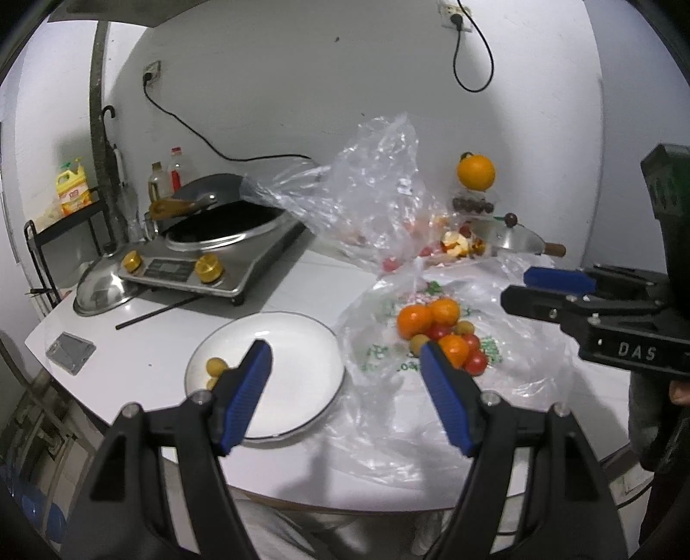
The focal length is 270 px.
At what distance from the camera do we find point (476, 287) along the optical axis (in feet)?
1.074

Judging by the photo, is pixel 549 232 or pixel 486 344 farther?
pixel 549 232

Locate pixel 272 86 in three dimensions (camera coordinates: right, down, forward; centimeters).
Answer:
(-19.7, -53.8, 57.8)

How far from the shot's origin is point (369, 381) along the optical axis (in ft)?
0.715

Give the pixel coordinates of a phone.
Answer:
(69, 351)

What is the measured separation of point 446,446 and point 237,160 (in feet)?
2.628

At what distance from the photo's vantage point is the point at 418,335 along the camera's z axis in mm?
298

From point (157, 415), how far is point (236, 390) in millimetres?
32

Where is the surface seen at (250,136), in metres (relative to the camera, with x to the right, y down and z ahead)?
(-0.270, -0.414, 0.659)

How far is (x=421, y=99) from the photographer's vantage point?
0.558 metres

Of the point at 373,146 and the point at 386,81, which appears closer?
the point at 373,146

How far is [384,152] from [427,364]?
15.26 inches

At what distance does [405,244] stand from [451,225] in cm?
18.0

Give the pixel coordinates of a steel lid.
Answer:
(104, 293)

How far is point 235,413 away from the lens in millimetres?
71

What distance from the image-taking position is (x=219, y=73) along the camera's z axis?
554 millimetres

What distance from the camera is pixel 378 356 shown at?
29.5cm

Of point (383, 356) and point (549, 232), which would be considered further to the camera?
point (549, 232)

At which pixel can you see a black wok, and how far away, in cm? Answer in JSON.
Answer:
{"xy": [224, 233], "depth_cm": 42.3}

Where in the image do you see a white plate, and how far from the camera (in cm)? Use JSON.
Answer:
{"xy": [302, 345], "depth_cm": 30.7}

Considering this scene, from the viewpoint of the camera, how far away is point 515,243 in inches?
16.60
